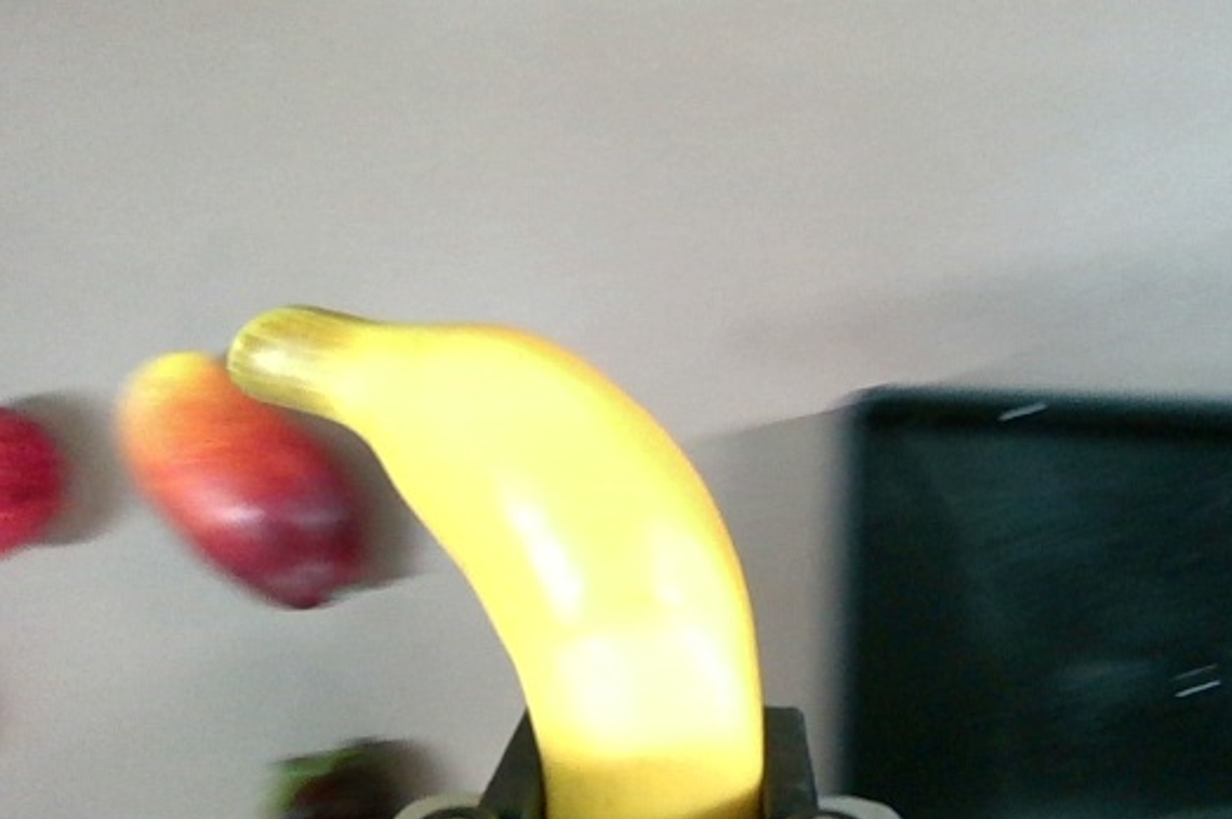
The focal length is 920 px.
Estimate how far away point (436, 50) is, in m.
0.38
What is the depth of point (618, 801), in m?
0.13
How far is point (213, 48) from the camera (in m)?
0.39
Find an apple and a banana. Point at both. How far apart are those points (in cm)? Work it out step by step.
Apple: pixel (12, 469), depth ≈ 37.3 cm
Banana: pixel (583, 528), depth ≈ 12.6 cm
Gap in the image plane ≈ 27.3 cm
Depth gap = 37.3 − 12.6 = 24.7 cm
Total distance = √(gap in the image plane² + depth gap²) = √(27.3² + 24.7²) = 36.8 cm
